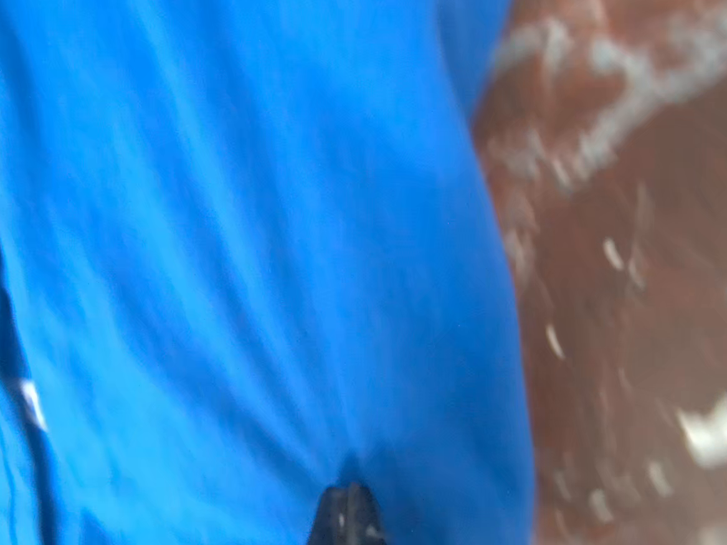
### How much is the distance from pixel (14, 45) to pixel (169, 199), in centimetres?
About 4.7 cm, straight-line.

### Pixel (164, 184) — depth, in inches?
Roughly 3.4 in.

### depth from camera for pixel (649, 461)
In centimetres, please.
Depth: 8.8 cm.

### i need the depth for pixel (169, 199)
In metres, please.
Pixel (169, 199) sits about 0.088 m away.

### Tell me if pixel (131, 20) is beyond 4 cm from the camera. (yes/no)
Yes.

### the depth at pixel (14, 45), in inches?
Roughly 3.4 in.

